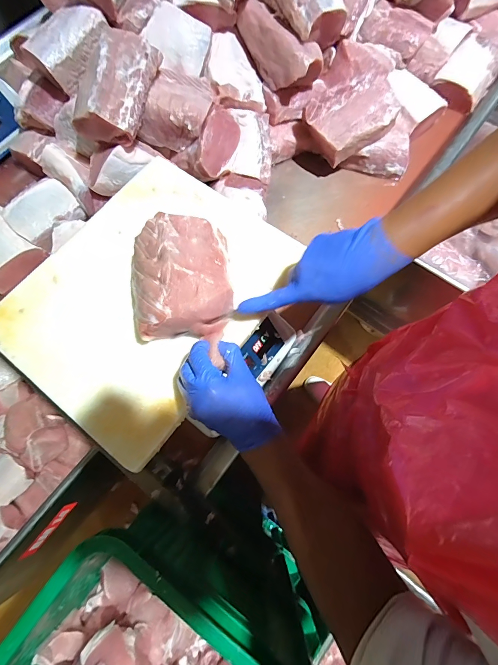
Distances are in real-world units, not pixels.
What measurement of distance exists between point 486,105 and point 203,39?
0.649m

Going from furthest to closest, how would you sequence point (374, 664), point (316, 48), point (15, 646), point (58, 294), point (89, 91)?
point (316, 48) > point (89, 91) > point (58, 294) > point (15, 646) > point (374, 664)

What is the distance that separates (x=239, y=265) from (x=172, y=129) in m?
0.291

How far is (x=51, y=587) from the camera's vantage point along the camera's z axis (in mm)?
361

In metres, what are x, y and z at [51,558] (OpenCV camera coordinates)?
(-0.666, 0.762, 1.115)

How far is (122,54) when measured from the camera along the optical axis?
0.559m

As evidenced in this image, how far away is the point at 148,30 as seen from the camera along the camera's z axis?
607 millimetres

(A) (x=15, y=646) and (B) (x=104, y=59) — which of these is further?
(B) (x=104, y=59)

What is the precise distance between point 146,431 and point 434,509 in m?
0.327

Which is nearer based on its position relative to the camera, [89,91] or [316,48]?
[89,91]

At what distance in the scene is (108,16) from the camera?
0.630 m

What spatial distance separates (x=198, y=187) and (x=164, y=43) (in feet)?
1.134

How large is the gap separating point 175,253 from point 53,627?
1.723 feet

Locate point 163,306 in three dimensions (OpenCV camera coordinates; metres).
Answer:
(-0.101, -0.030, 0.390)

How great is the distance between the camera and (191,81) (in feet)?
2.128

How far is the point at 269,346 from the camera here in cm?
54.2

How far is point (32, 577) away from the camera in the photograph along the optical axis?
41.35 inches

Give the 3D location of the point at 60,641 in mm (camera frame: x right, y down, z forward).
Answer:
(-253, 413, 442)

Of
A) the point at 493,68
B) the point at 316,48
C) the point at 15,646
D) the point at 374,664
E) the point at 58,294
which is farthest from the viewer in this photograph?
the point at 493,68

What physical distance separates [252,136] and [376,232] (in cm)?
44.7

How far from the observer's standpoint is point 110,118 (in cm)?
54.7

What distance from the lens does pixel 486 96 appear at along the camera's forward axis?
795mm
